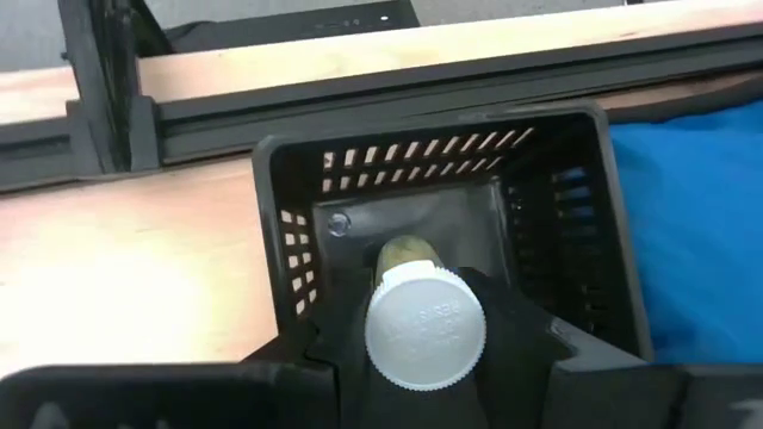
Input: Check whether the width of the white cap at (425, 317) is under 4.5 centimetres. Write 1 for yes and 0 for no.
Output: 1
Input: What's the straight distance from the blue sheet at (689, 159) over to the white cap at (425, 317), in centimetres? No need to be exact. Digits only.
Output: 11
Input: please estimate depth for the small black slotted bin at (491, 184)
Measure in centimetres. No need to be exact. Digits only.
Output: 16
